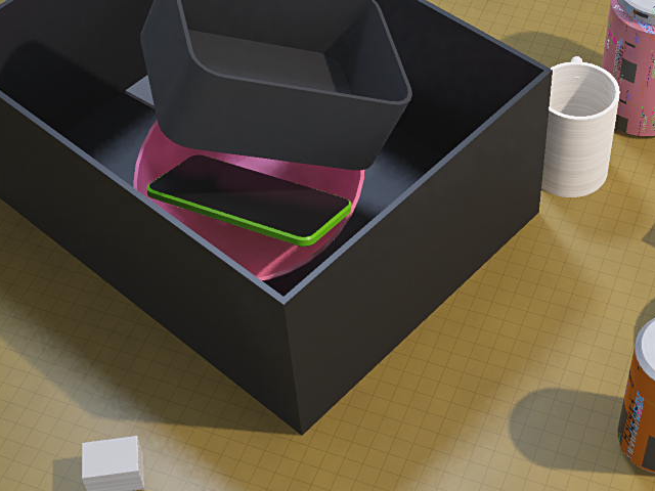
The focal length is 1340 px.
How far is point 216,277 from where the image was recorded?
968mm

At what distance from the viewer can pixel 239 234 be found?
3.717ft

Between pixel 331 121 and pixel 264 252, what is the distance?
0.165 meters

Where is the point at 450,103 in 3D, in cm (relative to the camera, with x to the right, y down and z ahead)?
(10.7, -12.2, 115.8)

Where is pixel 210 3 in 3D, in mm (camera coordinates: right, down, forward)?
(-93, -191, 1063)

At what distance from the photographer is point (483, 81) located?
3.626 feet

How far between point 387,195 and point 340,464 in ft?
0.894

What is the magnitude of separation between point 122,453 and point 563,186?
1.464 feet

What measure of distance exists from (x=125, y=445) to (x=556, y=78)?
0.479m

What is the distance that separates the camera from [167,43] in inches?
38.98

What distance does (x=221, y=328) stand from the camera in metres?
1.024

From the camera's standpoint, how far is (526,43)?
4.297ft

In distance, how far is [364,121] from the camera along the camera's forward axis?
1008 mm

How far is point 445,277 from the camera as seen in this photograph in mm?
1093

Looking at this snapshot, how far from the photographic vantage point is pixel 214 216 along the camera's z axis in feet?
3.432

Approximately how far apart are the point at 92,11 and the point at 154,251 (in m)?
0.292

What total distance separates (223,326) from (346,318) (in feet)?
0.314

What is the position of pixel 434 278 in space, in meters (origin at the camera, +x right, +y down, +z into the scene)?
(0.086, 0.027, 1.077)
